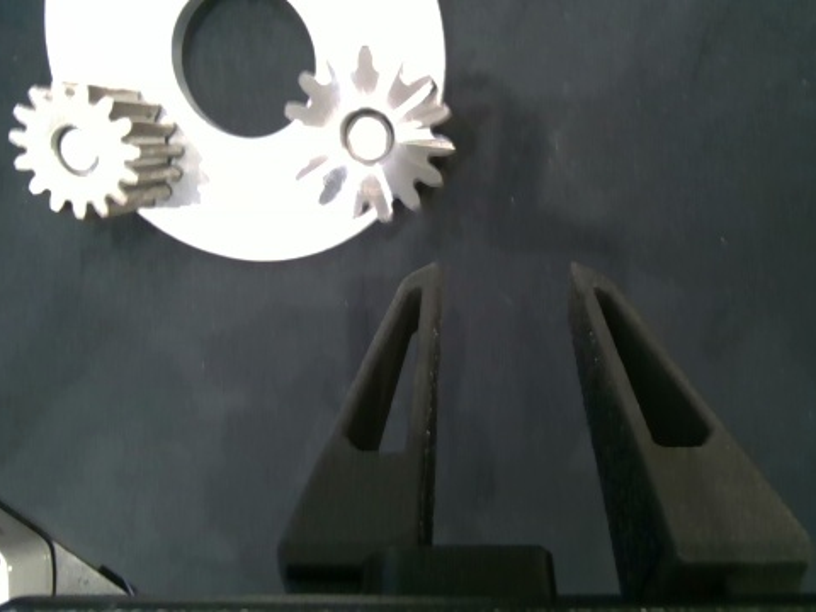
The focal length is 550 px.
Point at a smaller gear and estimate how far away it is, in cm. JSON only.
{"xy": [97, 155], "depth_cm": 16.9}
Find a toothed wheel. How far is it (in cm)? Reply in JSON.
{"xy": [369, 113], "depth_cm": 15.9}
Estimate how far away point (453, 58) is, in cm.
18.8
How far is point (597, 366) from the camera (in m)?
0.10
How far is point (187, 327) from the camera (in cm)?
22.4
